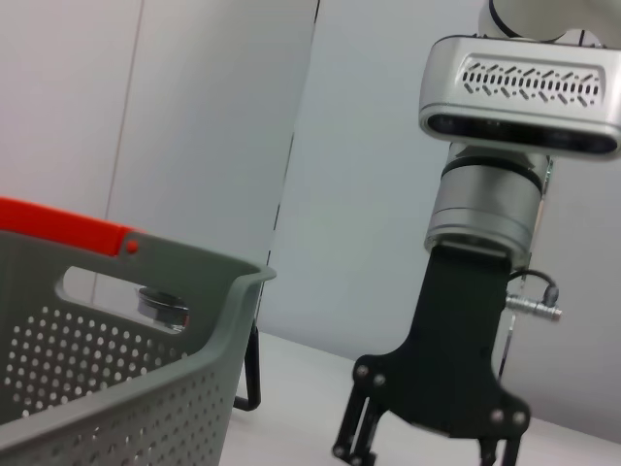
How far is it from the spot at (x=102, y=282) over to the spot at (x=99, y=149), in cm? roughly 13.8 cm
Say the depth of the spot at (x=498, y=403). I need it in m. 0.328 m, roughly.
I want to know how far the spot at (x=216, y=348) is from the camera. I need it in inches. Looks like 11.7 in.
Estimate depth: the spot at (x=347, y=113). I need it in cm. It's about 92.0 cm away.
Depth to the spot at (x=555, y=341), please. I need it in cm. 85.2 cm, roughly.
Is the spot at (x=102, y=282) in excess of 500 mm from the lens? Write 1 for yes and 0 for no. 1
